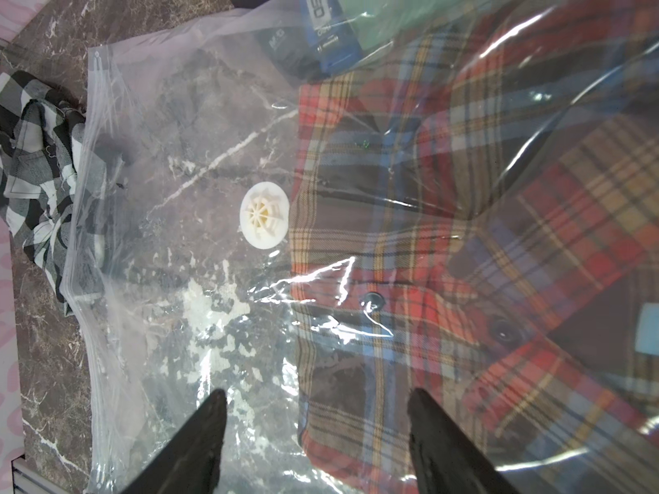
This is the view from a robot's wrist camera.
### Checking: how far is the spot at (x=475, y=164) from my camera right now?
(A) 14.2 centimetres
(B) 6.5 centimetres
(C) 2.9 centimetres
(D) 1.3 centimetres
(A) 14.2 centimetres

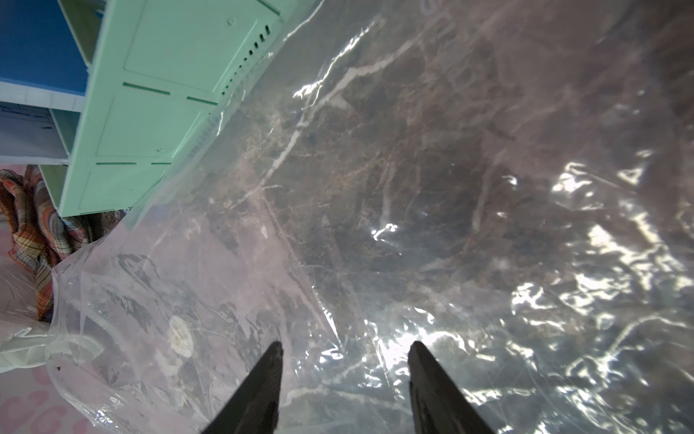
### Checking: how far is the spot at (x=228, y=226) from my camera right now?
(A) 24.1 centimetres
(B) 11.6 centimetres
(A) 24.1 centimetres

